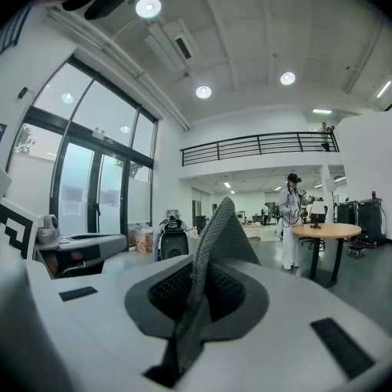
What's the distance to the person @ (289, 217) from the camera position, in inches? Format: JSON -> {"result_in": 61.7}
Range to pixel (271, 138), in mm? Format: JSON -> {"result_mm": 3706}
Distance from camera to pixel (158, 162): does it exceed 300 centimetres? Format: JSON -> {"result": true}
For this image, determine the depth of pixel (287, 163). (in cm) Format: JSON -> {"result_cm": 333.2}
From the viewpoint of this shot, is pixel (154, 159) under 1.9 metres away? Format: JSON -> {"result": false}
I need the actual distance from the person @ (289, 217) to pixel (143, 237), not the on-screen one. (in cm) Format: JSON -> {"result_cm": 333.4}
